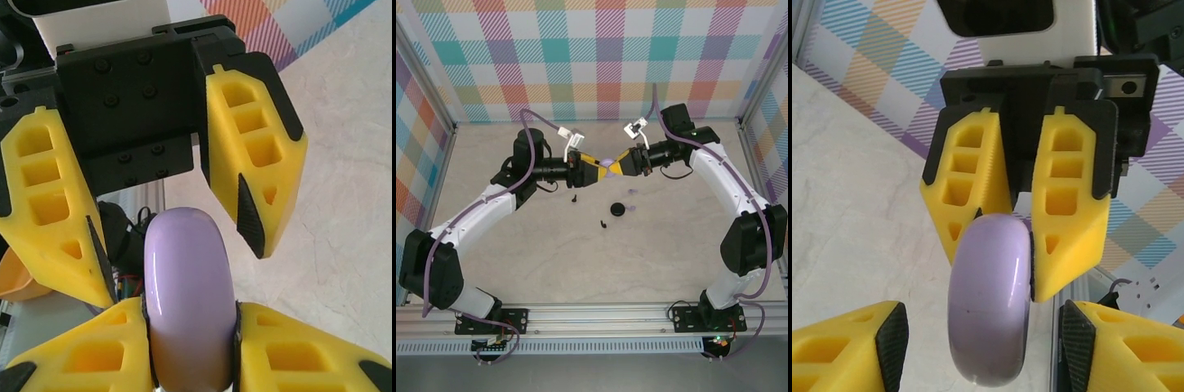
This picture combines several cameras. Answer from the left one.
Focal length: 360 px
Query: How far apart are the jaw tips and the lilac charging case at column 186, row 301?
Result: Distance is 2.3 centimetres.
